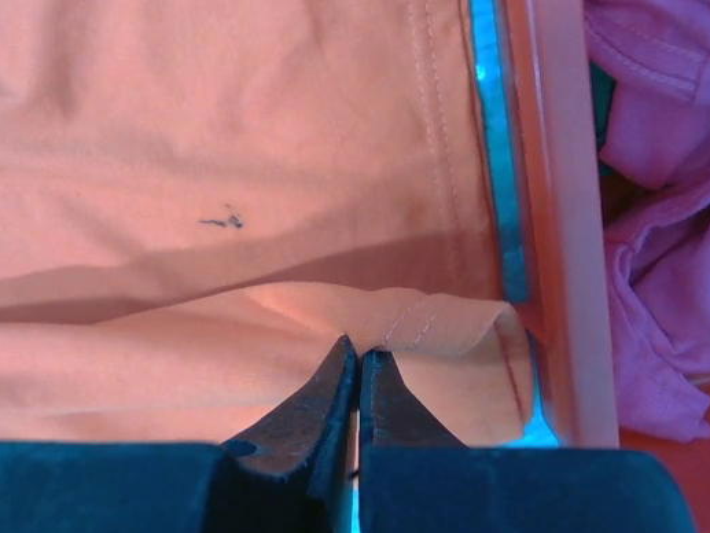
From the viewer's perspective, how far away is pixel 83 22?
7.28 inches

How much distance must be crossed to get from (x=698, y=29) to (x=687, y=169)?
4.5cm

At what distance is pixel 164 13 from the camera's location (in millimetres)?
185

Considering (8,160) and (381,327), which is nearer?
(381,327)

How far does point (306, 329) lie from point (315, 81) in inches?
3.43

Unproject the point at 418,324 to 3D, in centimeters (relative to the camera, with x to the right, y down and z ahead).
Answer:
(1.9, 1.7, 15.9)

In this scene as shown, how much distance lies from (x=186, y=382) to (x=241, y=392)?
0.067ft

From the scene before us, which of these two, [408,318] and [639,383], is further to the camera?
[639,383]

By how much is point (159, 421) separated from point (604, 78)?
0.656 ft

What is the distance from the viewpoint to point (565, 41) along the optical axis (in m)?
0.12

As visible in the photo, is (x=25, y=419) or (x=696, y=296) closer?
(x=696, y=296)

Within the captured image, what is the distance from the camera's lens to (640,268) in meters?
0.19

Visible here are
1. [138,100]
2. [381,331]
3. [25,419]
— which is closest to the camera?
[381,331]

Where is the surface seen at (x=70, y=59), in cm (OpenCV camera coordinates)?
(-9.6, -7.0, 18.7)

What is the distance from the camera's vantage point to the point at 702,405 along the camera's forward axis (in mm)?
195

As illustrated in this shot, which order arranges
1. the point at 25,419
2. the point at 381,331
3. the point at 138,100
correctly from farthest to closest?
the point at 25,419
the point at 138,100
the point at 381,331

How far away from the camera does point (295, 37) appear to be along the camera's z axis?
0.622ft

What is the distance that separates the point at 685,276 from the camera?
0.575 ft

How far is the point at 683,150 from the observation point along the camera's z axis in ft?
0.51

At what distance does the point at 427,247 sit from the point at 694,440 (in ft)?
0.41

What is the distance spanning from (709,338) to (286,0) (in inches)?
7.52

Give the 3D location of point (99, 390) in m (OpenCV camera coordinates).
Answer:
(-0.095, 0.047, 0.204)

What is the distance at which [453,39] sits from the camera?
0.19 meters
